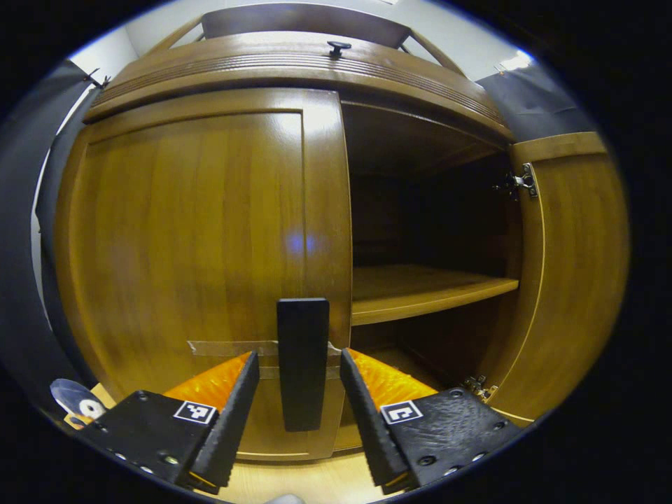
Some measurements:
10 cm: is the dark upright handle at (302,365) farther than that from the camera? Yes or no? yes
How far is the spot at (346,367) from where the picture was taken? 0.12 m
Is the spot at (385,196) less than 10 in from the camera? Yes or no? no
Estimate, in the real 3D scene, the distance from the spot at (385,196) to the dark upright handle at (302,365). 0.47 m
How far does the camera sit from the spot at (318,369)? 0.13 m
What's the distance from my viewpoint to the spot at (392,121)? 0.20 m
